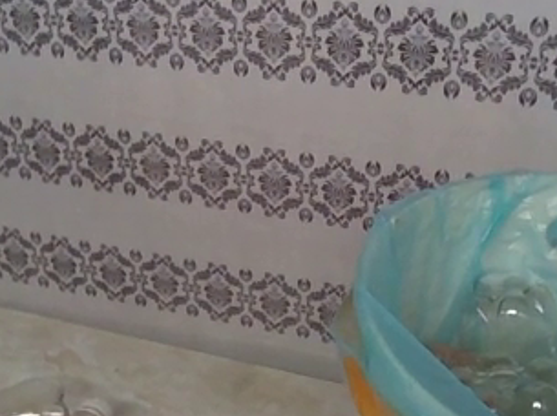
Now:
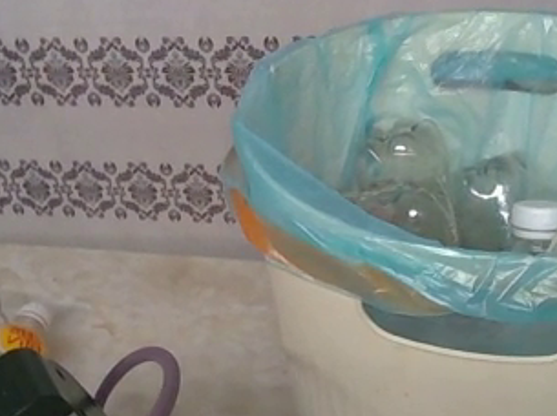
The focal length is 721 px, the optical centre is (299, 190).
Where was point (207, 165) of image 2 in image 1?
[288, 276]
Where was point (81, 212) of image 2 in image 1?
[153, 303]
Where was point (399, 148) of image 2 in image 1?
[509, 312]
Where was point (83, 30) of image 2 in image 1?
[186, 129]
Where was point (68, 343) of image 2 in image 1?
out of view
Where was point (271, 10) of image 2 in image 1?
[378, 136]
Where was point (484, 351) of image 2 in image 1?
out of view
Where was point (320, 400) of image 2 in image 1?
out of view
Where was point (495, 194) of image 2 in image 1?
out of view
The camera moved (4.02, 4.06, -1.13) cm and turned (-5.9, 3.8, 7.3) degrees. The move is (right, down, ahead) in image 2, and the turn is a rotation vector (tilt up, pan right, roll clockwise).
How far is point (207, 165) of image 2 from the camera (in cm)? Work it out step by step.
In image 1: (288, 276)
Lens distortion: small
With the camera's turn undone = (288, 276) rotated by (5.9, -3.8, -7.3) degrees = (247, 205)
Parallax in x = 247 - 207 = 40 px
Pixels from centre = 247 - 299 = -52 px
Depth = (focal length · move right - pixels from centre · move ahead) / parallax = (721 · 4.02 - (-52) · (-1.13)) / 40 = (2898.42 - 58.76) / 40 = 2839.66 / 40 = 71.0 cm
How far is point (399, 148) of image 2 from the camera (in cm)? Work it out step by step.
In image 1: (509, 312)
Lens distortion: small
With the camera's turn undone = (509, 312) rotated by (5.9, -3.8, -7.3) degrees = (465, 212)
Parallax in x = 465 - 399 = 66 px
Pixels from centre = 465 - 299 = 166 px
Depth = (focal length · move right - pixels from centre · move ahead) / parallax = (721 · 4.02 - 166 · (-1.13)) / 66 = (2898.42 - (-187.58)) / 66 = 3086 / 66 = 46.8 cm
